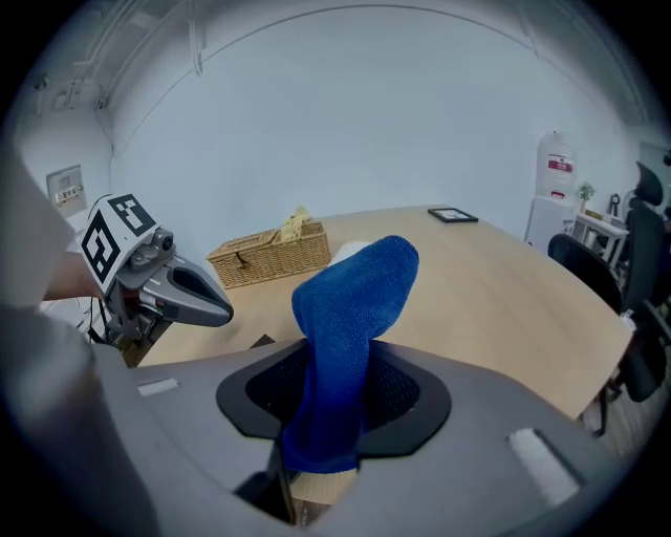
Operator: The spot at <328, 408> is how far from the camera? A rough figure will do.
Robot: Looking through the camera, the spot at <328, 408> is about 8 cm away.
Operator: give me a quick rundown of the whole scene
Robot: A gripper in the foreground holds a blue cloth over a light wood table, and a second gripper with black-and-white markers is on the left. A wicker basket with something yellowish on it and a dark-framed flat item sit on the table. Behind are a plain white wall, a water dispenser with a large bottle, and black office chairs on the right.
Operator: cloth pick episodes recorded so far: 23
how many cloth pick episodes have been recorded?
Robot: 23 episodes
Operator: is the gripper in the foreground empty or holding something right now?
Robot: It's holding something, with a piece of fabric pinched between its jaws.
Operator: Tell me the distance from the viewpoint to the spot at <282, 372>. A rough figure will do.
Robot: The spot at <282, 372> has a depth from the camera of 7 cm.
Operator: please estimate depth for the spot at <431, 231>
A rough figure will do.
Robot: In this image, the depth of the spot at <431, 231> is roughly 49 cm.
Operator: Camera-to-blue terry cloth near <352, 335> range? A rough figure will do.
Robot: From where the picture was taken, the blue terry cloth near <352, 335> is about 8 cm away.
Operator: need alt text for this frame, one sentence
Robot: Wrist-camera view of a gripper holding a blue cloth over a light wood table, with a wicker basket and a second gripper nearby.
